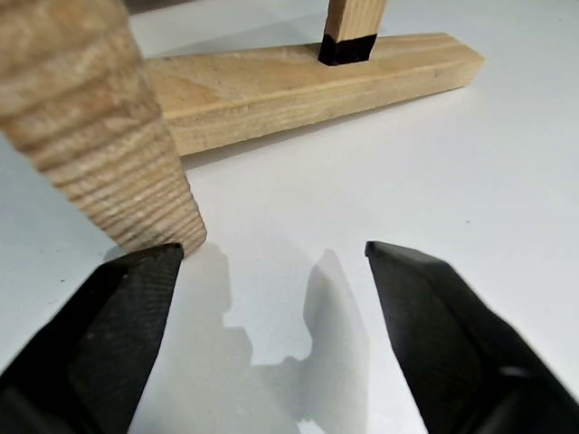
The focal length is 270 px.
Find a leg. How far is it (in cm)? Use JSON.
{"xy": [316, 77], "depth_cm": 13.4}
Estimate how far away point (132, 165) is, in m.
0.069
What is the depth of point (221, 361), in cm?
9.6
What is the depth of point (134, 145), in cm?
6.6
